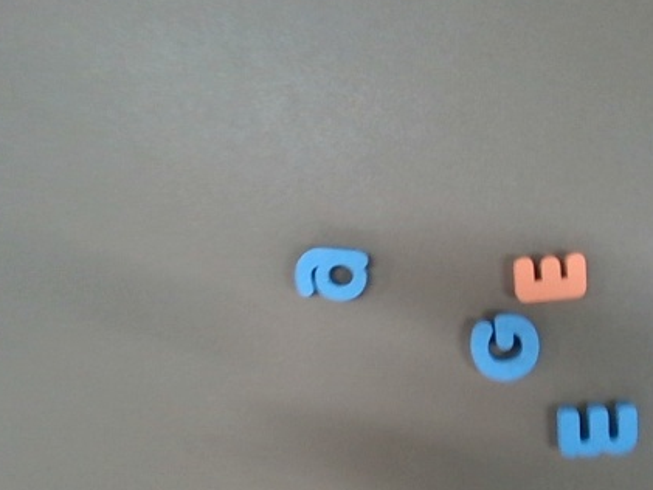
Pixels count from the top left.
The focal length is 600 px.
The real width of the small blue foam letter at x=318, y=264 is roughly 2.3 cm.
The longest measurement of the small blue foam letter at x=318, y=264 is around 3.3 cm.
